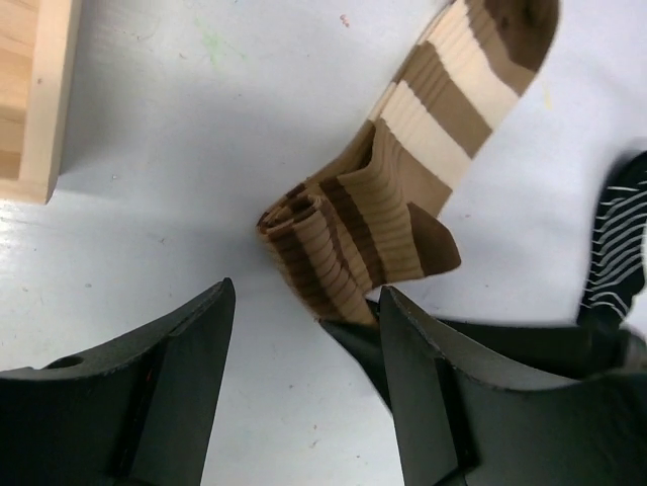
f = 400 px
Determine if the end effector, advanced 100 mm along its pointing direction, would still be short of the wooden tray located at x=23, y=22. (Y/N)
N

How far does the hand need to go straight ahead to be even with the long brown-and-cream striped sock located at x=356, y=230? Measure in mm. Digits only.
61

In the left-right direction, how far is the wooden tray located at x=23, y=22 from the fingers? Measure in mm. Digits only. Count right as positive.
-94

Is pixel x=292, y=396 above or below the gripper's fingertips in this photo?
below

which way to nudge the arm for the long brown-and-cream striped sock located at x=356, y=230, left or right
right

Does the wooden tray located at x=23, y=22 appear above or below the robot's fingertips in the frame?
above

